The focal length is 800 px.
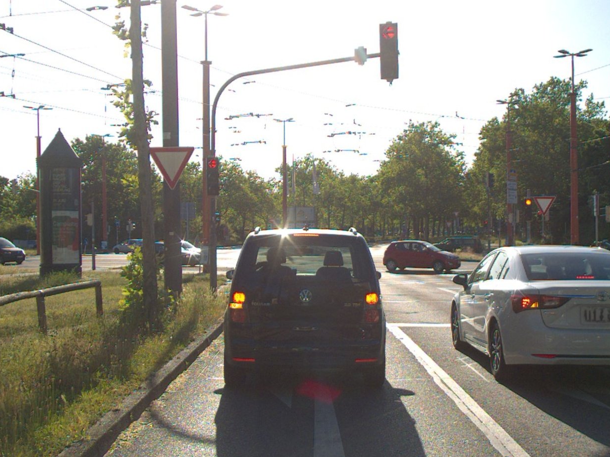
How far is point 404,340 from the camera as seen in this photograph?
492 inches

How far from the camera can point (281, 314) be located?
7.98 metres

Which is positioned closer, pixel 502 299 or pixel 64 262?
pixel 502 299

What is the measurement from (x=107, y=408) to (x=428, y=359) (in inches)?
196

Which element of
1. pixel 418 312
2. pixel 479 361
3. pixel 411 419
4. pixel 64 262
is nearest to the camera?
pixel 411 419

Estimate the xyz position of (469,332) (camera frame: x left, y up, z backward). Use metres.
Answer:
(-2.29, -1.38, -11.11)

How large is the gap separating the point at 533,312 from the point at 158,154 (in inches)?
323

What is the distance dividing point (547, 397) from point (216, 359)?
4.24 m

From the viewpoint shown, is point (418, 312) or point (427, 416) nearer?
point (427, 416)

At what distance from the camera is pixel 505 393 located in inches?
321

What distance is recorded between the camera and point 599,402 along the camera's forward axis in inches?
297

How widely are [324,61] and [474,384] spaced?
10442 mm

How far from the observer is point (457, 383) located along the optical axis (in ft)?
28.3

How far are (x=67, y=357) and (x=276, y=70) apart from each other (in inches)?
416

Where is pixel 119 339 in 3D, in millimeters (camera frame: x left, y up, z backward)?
(2317, -1327, -10029)

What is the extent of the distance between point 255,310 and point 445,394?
2.06 metres

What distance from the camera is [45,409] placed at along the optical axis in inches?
223

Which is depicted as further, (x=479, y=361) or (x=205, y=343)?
(x=205, y=343)

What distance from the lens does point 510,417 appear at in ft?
23.0

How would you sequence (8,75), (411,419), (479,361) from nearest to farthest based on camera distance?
(411,419) → (479,361) → (8,75)

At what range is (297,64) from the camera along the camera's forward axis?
1764 centimetres

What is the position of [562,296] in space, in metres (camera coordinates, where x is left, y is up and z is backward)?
(-2.61, -0.66, -8.09)

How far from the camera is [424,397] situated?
310 inches
